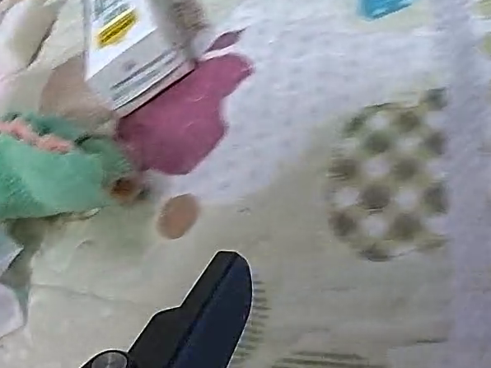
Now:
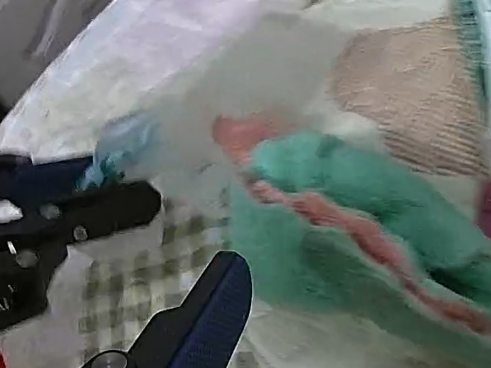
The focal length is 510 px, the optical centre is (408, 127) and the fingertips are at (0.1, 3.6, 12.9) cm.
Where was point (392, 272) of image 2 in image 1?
[24, 141]
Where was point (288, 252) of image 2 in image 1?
out of view
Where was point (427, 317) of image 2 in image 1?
[42, 157]
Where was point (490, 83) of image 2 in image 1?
[89, 54]
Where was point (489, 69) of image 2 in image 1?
[89, 46]
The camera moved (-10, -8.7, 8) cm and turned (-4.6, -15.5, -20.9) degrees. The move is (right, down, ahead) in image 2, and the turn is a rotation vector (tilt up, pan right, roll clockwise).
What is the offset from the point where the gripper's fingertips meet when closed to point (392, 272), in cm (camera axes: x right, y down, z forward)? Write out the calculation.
Match in image 1: (24, 141)
Lens distortion: too large to triangulate
Estimated depth ≈ 12.5 cm
Right of the camera = (x - centre x) × depth / focal length = (392 - 408) × 12.5 / 510 = -0.4 cm
Down from the camera = (y - centre y) × depth / focal length = (272 - 127) × 12.5 / 510 = 3.6 cm
Offset = (right, down, depth) - fingertips = (-0.4, 3.6, 12.5) - (0.1, 3.6, 12.9) = (-0.5, 0.0, -0.4) cm
Between the fingers? yes
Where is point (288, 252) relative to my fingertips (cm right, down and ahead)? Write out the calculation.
Match in image 1: out of view, so can't triangulate
Estimated depth ≈ 13.7 cm
Right of the camera ≈ -3.3 cm
Down from the camera ≈ 3.5 cm
Offset = (right, down, depth) - fingertips = (-3.3, 3.5, 13.7) - (0.1, 3.6, 12.9) = (-3.4, -0.1, 0.8) cm
Between the fingers? maybe
